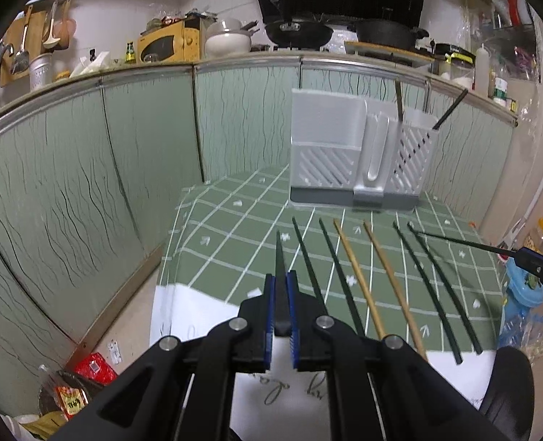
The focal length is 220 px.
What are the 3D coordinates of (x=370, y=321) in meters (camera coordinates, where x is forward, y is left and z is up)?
(0.193, -0.100, -0.103)

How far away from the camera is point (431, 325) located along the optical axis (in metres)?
0.178

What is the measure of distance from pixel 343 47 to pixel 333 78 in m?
0.639

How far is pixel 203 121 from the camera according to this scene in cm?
86.5

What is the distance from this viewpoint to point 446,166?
61.7 centimetres

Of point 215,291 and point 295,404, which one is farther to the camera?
point 215,291

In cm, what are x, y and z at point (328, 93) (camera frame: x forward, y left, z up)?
(27.4, -7.9, 18.3)

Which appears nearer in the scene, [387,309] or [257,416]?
[257,416]

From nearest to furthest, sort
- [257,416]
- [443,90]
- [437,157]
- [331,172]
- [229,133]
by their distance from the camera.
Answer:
[257,416] → [331,172] → [443,90] → [437,157] → [229,133]

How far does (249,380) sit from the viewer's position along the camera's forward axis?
0.485 feet

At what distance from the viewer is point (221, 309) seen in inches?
8.27

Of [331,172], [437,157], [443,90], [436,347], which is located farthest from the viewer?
[437,157]

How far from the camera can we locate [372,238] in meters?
0.295

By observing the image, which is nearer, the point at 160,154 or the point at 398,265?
the point at 398,265

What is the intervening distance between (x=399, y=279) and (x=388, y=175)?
0.170m

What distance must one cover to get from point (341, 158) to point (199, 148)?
2.672 feet

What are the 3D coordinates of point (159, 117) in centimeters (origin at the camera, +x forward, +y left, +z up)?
(67.5, 40.7, 37.6)

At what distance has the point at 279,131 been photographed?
795mm

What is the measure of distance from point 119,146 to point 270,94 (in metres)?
0.551

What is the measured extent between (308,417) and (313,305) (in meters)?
0.121

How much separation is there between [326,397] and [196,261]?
21.1 centimetres

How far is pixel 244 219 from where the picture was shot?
33.5cm

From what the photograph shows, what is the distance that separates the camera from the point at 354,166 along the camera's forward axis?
1.028ft
